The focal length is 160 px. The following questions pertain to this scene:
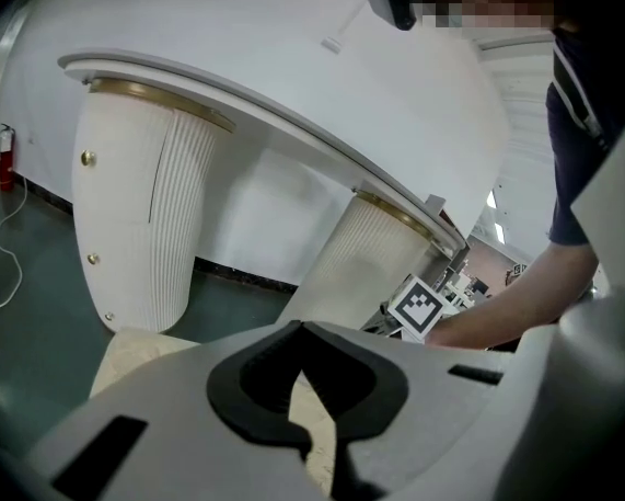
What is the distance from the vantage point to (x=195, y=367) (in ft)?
0.17

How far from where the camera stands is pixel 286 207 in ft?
2.54

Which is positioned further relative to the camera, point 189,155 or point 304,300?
point 304,300

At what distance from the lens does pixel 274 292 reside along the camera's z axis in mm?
1001

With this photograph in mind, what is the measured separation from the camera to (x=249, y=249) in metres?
0.83

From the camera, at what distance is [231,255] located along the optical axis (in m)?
0.82

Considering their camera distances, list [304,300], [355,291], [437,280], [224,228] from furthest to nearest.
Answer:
1. [437,280]
2. [224,228]
3. [304,300]
4. [355,291]

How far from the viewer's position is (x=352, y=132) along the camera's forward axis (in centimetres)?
68.1

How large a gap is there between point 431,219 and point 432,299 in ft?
0.65

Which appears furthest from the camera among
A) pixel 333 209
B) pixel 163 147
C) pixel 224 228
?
pixel 333 209

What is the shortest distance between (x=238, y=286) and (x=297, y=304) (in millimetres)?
462

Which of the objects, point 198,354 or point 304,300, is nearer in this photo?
point 198,354

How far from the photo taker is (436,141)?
80.1 centimetres

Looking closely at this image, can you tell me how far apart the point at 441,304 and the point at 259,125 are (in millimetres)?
388

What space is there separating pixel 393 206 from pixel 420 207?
100 mm

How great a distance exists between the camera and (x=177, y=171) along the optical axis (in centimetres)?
24.4

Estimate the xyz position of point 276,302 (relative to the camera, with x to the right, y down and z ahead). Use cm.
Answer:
(-21.1, 30.7, 94.4)

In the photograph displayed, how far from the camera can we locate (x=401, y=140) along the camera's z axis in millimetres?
754

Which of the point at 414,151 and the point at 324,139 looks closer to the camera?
the point at 324,139

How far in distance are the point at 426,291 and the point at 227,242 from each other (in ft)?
2.72

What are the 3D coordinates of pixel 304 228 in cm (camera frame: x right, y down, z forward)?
(-4.0, -11.5, 85.6)

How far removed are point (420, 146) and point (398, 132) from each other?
0.19 m

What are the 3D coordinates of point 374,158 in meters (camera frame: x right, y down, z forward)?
(0.332, -0.477, 0.771)
